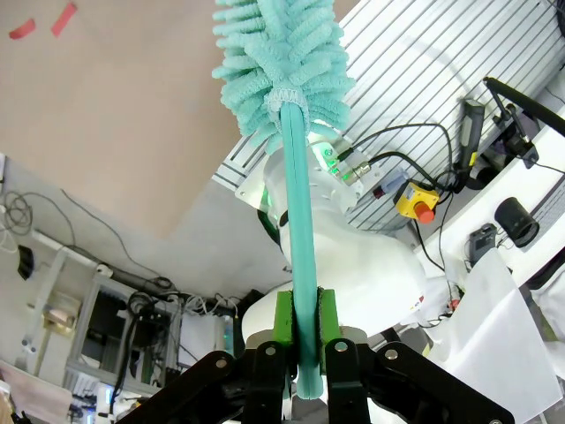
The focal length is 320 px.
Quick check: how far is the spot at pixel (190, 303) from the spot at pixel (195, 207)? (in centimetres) 72.1cm.
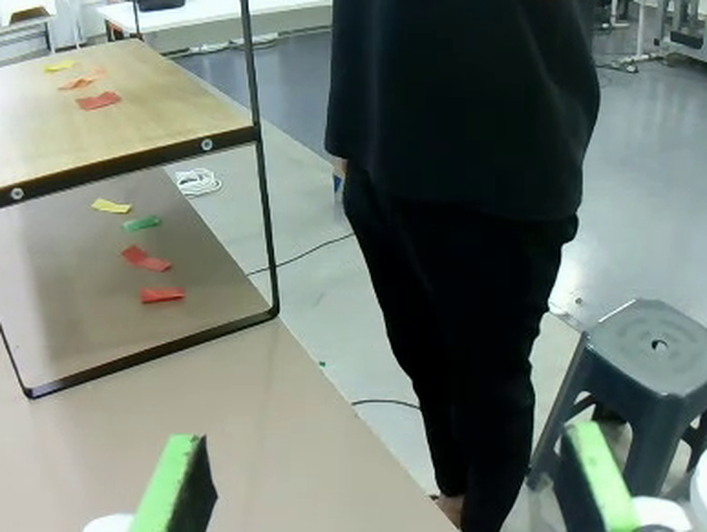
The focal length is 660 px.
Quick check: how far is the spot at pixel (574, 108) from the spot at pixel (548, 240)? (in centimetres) 13.9cm.
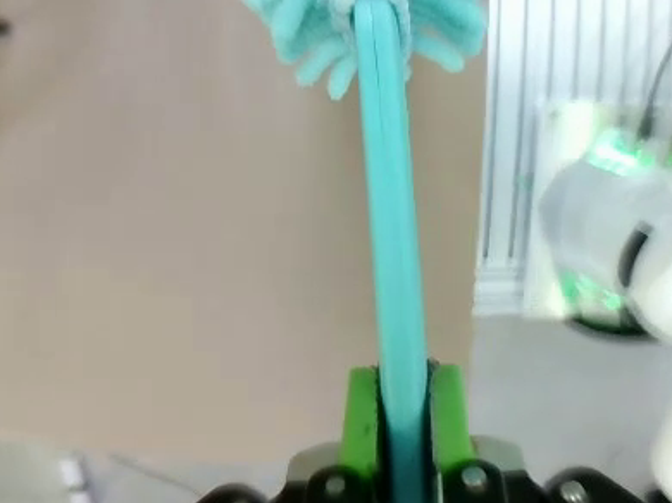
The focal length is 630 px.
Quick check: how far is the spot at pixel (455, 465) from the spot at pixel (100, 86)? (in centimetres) 45.7cm.
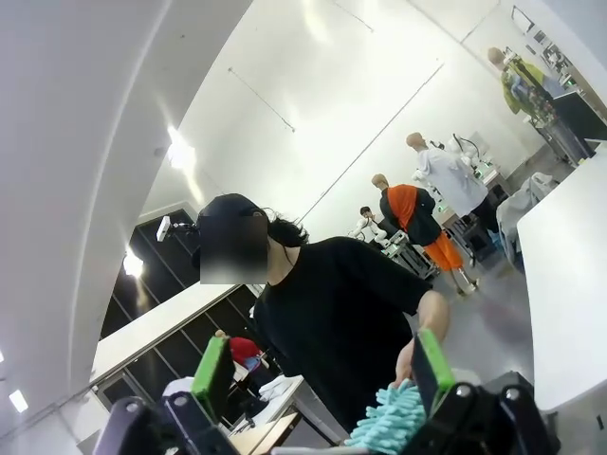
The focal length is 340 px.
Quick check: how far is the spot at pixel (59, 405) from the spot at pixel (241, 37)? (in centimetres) 716.5cm.
